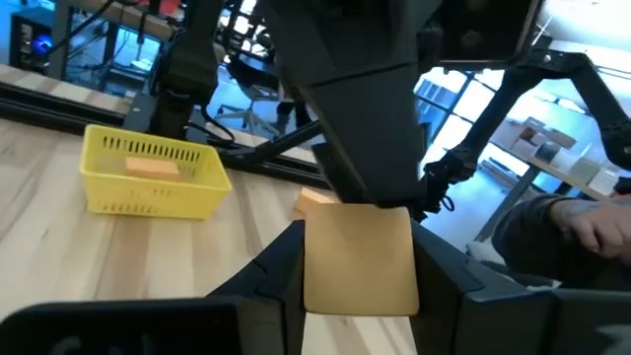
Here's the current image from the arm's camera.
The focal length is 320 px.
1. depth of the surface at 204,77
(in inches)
approx. 18in
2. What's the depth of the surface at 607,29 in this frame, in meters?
approx. 2.85m
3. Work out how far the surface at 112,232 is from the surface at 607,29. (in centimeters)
approx. 403cm
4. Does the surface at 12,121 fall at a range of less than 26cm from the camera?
nope
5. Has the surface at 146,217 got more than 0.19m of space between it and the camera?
yep
